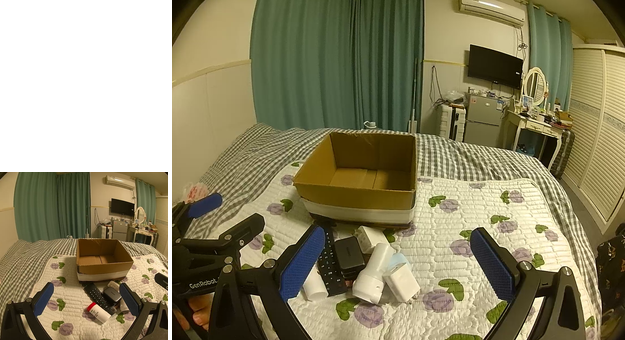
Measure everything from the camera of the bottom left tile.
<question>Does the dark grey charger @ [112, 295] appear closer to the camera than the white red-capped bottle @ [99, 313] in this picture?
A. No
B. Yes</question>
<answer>A</answer>
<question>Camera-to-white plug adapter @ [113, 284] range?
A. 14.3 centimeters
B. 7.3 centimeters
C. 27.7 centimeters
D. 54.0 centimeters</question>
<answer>C</answer>
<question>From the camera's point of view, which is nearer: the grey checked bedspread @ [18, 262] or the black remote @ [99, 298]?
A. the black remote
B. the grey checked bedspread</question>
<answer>A</answer>
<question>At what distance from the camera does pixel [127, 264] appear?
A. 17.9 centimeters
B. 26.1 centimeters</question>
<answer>B</answer>
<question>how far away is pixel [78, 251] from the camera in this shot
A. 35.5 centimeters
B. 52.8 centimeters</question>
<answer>A</answer>
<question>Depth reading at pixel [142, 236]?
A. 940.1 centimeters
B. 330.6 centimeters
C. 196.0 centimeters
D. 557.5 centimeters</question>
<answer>C</answer>
